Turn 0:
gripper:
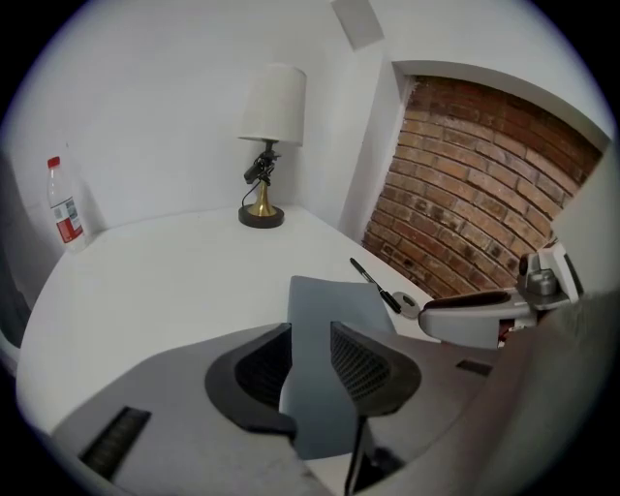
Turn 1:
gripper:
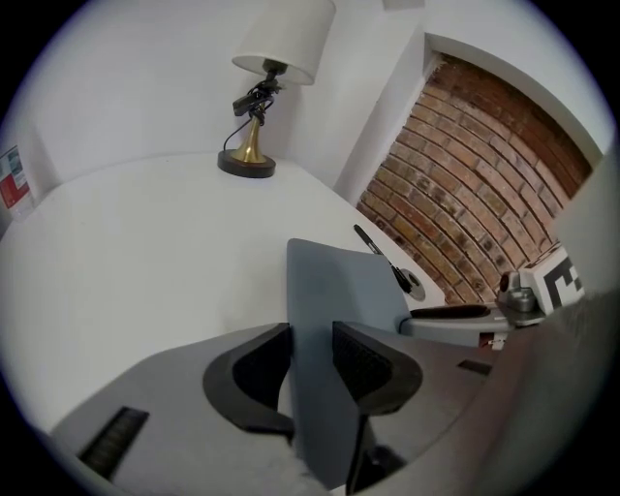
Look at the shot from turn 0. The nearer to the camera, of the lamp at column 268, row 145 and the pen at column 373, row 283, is the pen.
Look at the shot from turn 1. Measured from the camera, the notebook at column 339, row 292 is 0.14 m away.
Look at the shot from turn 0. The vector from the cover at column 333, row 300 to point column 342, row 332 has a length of 0.13 m.
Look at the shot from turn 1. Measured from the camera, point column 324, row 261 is 0.16 m away.
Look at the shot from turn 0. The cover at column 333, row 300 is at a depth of 0.21 m.
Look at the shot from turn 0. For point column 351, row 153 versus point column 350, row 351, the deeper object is point column 351, row 153.
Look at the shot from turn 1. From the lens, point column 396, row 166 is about 0.48 m away.
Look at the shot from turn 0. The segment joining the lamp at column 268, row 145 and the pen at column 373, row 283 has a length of 0.39 m.
